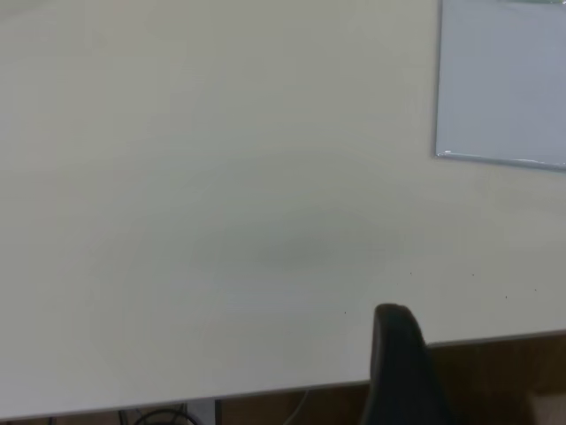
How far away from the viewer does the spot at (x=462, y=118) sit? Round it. 55 cm
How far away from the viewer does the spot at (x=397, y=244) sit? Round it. 50 cm
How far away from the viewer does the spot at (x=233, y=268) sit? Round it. 49 cm
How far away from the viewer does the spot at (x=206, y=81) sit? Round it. 57 cm
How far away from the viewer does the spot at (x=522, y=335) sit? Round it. 46 cm
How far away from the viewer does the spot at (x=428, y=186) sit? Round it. 52 cm
